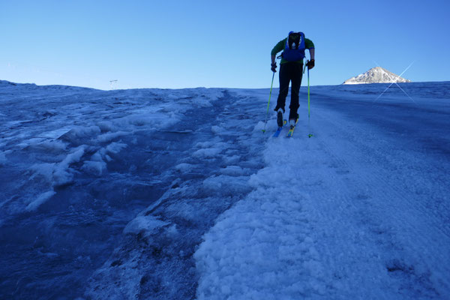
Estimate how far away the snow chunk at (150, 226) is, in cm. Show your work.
Edges: (126, 225), (170, 223)
Actual size ≈ 33.8 cm
Size in the image = √((170 − 126)² + (225 − 223)²) = 44 px
Focal length ≈ 230 px
Depth = focal length × actual size / size in the image = 230 × 33.8 / 44 = 176.7 cm
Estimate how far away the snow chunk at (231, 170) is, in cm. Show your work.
Edges: (220, 170), (243, 170)
Actual size ≈ 24.0 cm
Size in the image = 243 − 220 = 23 px
Depth = focal length × actual size / size in the image = 230 × 24.0 / 23 = 240.0 cm
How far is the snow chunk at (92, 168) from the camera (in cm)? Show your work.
Edges: (81, 166), (106, 168)
Actual size ≈ 30.6 cm
Size in the image = √((106 − 81)² + (168 − 166)²) = 25 px
Depth = focal length × actual size / size in the image = 230 × 30.6 / 25 = 281.5 cm
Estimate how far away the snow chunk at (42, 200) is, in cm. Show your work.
Edges: (26, 210), (53, 190)
Actual size ≈ 31.2 cm
Size in the image = √((53 − 26)² + (210 − 190)²) = 34 px
Depth = focal length × actual size / size in the image = 230 × 31.2 / 34 = 211.1 cm
